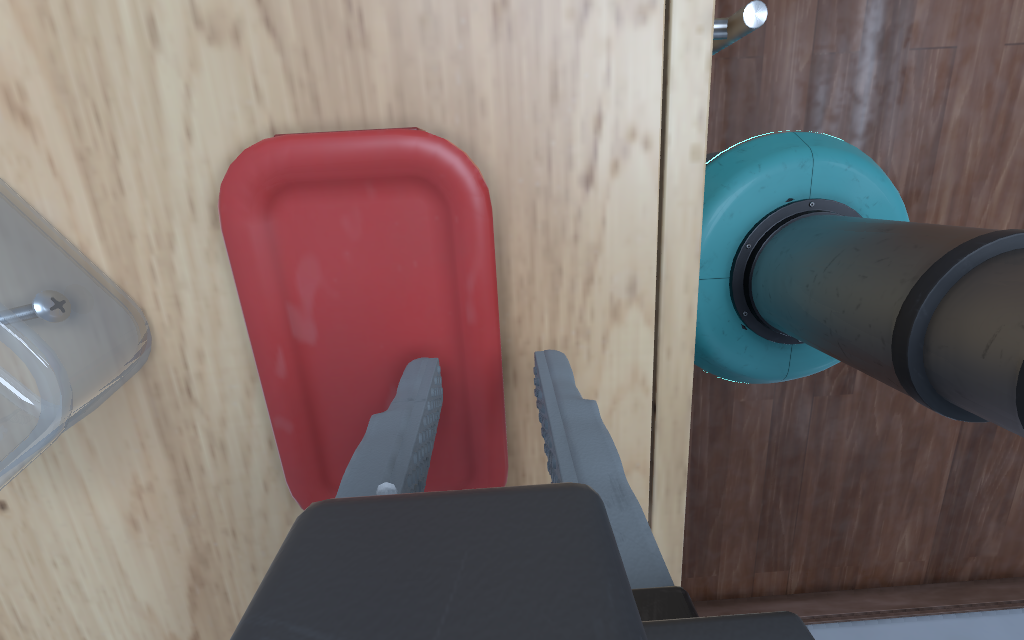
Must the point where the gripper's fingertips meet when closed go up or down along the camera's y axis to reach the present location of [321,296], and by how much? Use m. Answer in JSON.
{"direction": "up", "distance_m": 0.029}

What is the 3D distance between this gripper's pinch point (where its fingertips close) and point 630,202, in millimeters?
93

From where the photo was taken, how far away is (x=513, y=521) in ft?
0.143

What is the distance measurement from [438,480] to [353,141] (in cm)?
14.4

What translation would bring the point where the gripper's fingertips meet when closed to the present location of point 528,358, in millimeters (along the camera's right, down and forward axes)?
(16, -2, 43)

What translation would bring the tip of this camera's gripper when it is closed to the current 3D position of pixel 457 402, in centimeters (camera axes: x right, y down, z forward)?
(-1.4, 1.5, 3.0)

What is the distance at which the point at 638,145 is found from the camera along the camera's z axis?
18.7cm

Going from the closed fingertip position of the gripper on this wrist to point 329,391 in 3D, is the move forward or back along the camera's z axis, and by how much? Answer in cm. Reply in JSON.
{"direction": "forward", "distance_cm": 2.6}

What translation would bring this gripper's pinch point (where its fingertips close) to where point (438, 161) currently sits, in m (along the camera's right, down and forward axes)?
(-0.017, -0.074, -0.006)

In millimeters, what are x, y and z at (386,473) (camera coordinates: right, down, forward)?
(-27, 33, 102)

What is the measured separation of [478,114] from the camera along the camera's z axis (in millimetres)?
182

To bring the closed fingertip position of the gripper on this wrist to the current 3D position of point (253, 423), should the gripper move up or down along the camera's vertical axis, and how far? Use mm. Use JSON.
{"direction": "down", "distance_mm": 28}

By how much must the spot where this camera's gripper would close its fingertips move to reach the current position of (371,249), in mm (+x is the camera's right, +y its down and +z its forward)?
(-44, -46, 7)

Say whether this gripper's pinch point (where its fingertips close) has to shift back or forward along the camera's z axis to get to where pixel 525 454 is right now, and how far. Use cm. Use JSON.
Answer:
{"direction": "forward", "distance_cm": 5.7}

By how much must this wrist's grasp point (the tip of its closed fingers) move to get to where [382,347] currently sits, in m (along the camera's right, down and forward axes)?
(-0.043, -0.009, 0.020)

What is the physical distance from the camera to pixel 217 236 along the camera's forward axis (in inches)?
7.52

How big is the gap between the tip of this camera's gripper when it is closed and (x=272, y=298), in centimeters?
8.7

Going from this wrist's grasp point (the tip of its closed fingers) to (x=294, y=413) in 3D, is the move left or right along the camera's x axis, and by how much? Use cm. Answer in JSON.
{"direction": "left", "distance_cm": 8.0}

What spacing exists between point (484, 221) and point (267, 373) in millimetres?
105

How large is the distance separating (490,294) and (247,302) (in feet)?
0.298
